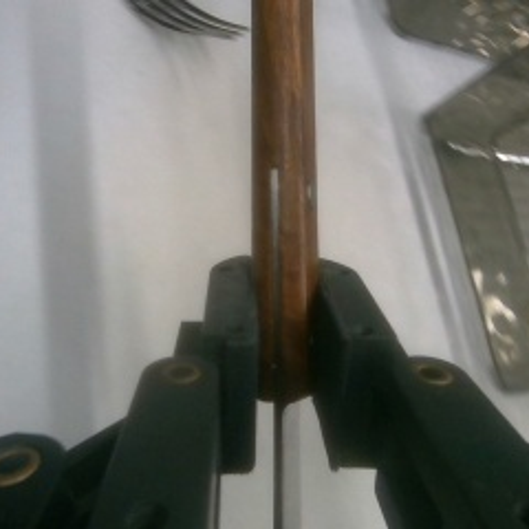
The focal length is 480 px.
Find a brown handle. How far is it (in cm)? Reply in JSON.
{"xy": [278, 47], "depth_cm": 9.0}
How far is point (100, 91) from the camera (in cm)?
16.8
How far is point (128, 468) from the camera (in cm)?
5.2
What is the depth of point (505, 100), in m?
0.215
